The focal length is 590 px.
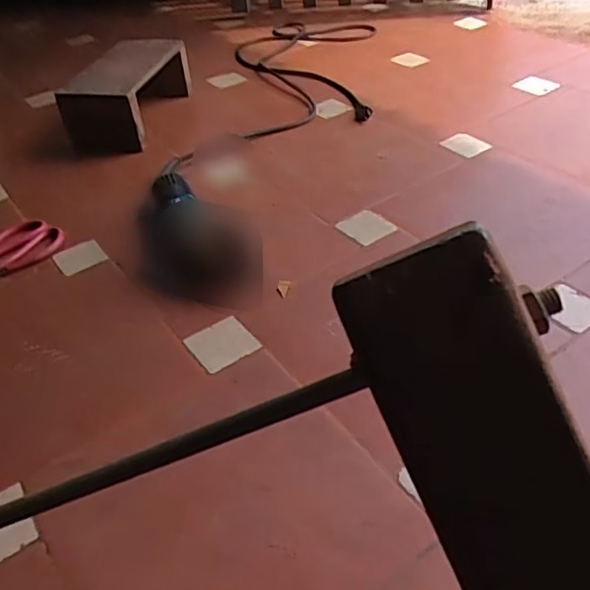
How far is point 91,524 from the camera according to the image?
0.56m

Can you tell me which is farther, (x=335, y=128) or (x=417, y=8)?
(x=417, y=8)

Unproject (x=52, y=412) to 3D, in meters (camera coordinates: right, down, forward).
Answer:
(-0.275, 0.133, 0.671)

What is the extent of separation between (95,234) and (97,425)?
421mm

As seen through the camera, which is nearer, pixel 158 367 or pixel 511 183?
pixel 158 367

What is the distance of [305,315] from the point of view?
754 millimetres

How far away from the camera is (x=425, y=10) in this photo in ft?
5.14

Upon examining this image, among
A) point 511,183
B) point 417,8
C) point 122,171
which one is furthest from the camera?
point 417,8

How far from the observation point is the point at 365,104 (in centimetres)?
118.4

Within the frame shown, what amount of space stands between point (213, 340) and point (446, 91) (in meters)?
0.78

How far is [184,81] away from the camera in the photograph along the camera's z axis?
4.167 feet

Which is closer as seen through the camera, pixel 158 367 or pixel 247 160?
pixel 158 367

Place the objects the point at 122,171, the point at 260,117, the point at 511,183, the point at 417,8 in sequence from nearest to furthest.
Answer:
the point at 511,183, the point at 122,171, the point at 260,117, the point at 417,8

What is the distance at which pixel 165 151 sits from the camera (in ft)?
3.70

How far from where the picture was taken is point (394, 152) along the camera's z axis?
1.05 m

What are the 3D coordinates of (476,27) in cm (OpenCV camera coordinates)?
(45.2, -66.4, 147.3)

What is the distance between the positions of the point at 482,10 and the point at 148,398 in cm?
136.8

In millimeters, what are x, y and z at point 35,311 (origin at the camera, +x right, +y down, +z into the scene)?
(-352, 22, 804)

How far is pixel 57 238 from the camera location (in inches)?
35.19

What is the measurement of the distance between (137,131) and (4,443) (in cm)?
64.4

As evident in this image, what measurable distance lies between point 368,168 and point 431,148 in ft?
0.43

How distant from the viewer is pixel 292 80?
130.3 centimetres

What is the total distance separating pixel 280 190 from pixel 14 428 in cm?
55.7
